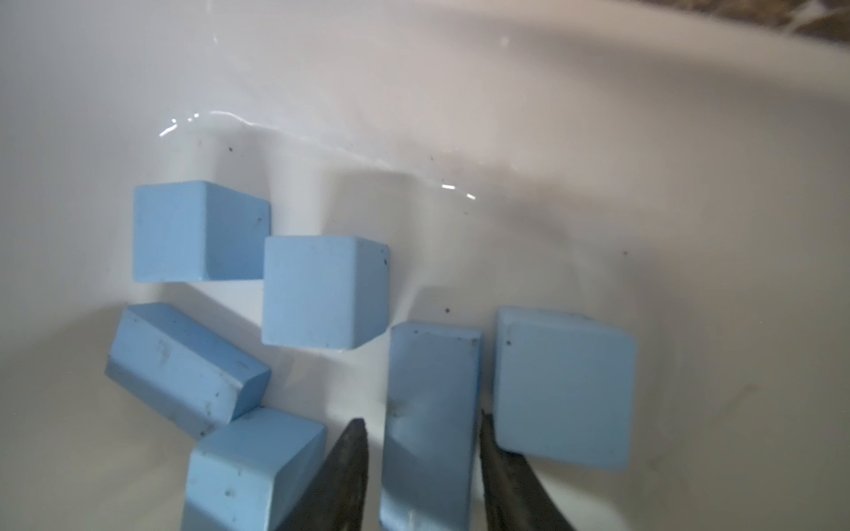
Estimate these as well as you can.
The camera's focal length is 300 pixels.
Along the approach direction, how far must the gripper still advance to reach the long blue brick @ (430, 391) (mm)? 5 mm
